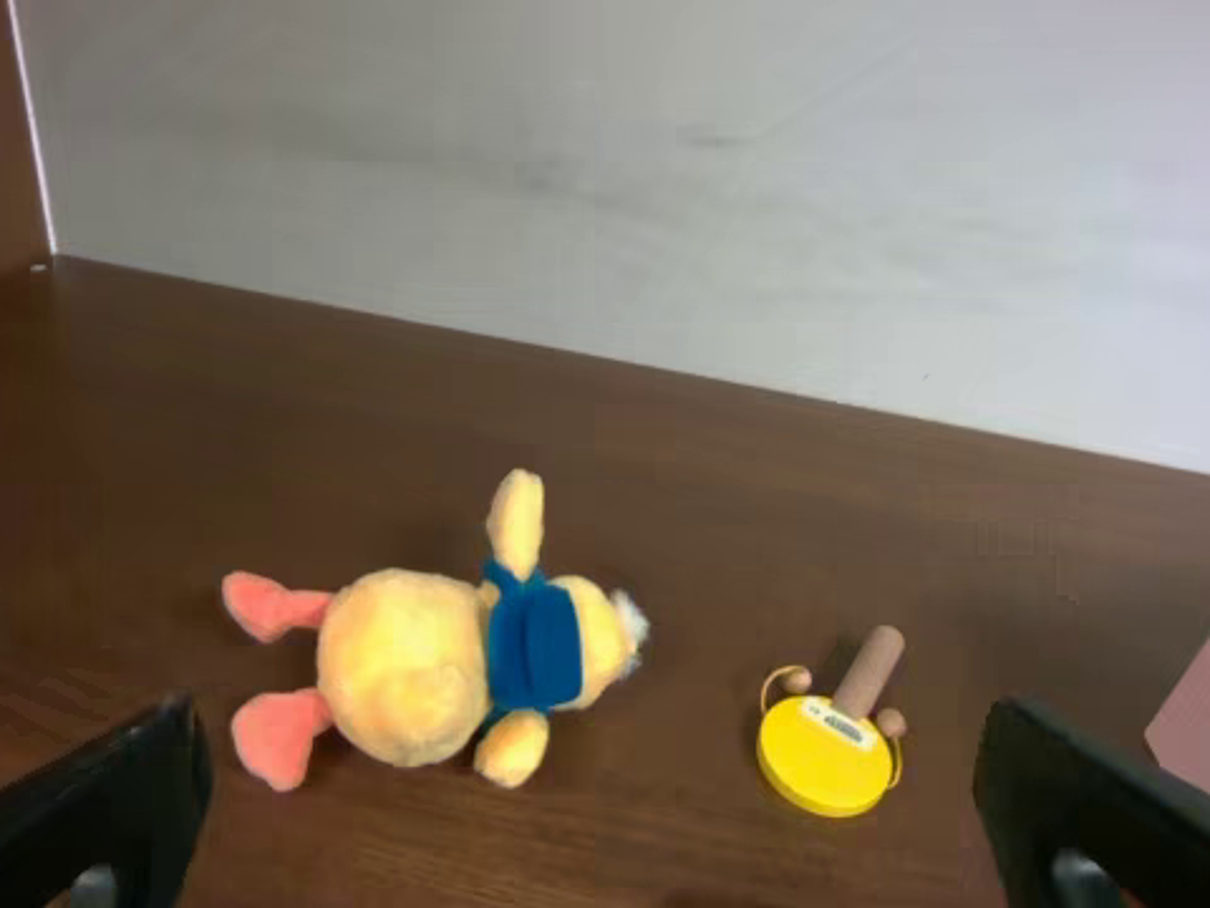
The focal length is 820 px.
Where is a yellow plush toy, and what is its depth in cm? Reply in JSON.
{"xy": [452, 657], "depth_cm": 27.1}
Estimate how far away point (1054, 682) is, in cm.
37.5
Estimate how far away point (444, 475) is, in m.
0.463
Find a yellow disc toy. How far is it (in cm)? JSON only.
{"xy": [828, 757], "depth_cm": 31.0}
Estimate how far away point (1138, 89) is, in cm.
49.6
